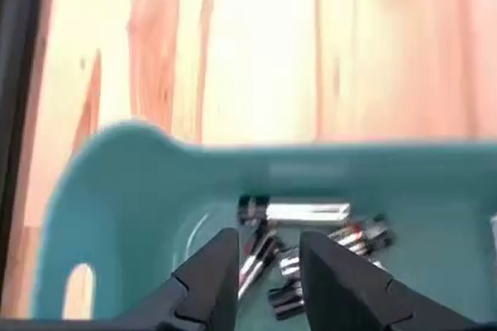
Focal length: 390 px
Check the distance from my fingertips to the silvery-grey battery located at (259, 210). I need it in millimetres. 60 millimetres
